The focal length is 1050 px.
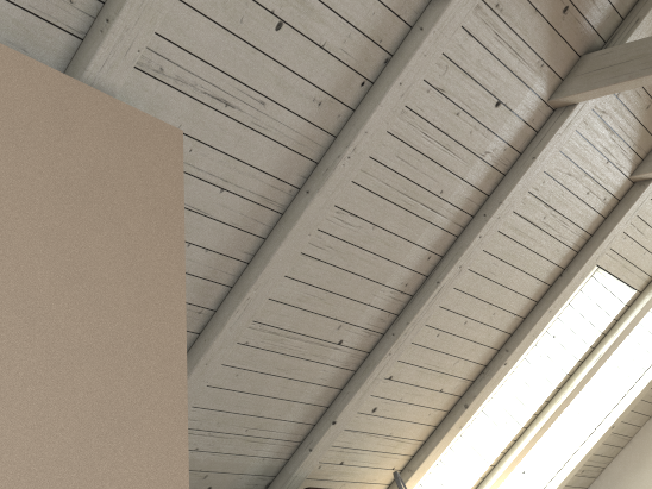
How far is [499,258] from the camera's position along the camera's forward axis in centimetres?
281

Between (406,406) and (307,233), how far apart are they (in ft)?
3.20

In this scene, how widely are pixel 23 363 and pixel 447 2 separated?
1069 mm

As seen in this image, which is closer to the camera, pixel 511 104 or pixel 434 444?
pixel 511 104

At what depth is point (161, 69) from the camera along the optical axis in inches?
69.9

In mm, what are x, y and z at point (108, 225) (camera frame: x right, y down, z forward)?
(-317, -24, 1600)

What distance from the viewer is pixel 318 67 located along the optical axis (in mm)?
1988

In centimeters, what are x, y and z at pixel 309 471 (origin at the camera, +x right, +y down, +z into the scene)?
(-5, 60, 278)

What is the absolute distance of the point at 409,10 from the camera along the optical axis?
2.05 metres

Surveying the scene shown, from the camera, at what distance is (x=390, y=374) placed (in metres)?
2.82

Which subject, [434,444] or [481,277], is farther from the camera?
[434,444]

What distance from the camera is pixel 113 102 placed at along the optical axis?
1.66 metres

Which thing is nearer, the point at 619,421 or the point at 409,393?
the point at 409,393

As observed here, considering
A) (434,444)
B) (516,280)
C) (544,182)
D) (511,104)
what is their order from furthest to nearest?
(434,444)
(516,280)
(544,182)
(511,104)

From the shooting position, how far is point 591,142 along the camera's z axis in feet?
8.99

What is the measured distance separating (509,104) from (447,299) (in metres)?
0.57

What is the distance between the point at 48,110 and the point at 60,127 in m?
0.03

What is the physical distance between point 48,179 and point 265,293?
29.7 inches

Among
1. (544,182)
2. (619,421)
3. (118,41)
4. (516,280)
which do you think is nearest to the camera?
(118,41)

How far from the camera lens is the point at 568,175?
2.77m

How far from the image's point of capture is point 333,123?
210cm

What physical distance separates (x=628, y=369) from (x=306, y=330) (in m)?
2.10

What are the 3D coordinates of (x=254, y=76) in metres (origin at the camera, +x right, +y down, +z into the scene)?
(-0.12, -0.28, 1.91)
